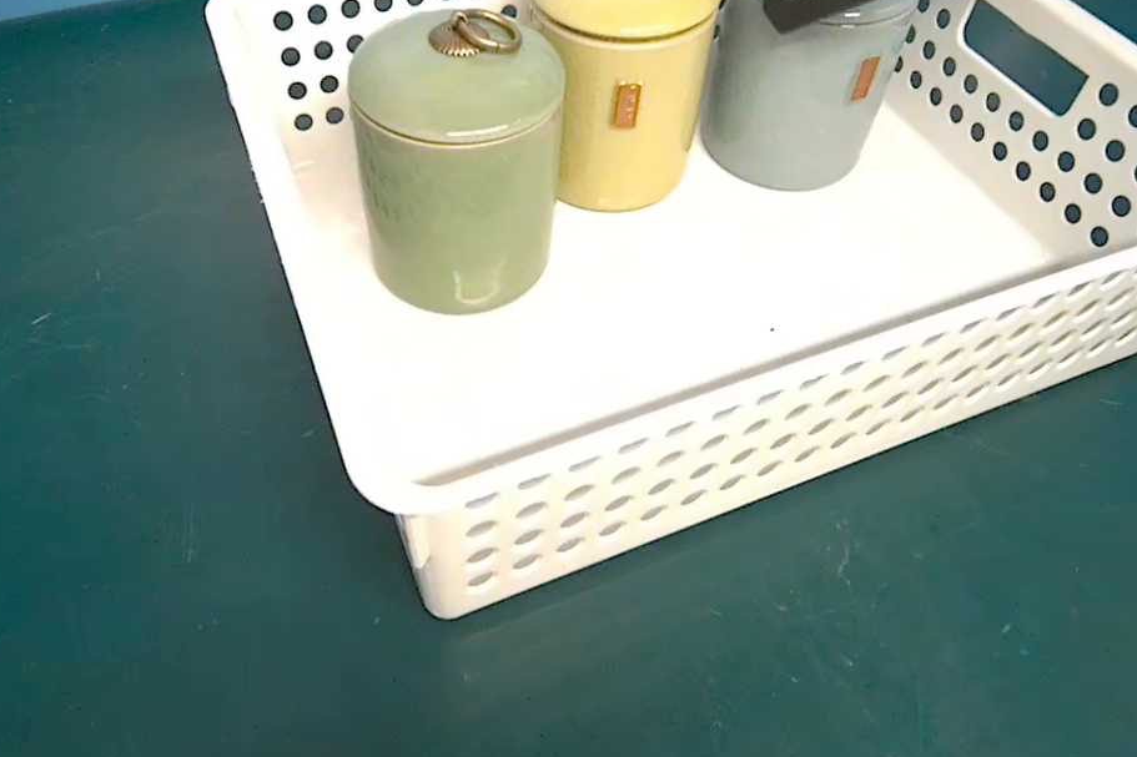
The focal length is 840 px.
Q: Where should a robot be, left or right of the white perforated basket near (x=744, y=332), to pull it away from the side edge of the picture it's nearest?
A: left
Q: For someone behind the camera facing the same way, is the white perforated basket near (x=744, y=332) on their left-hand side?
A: no
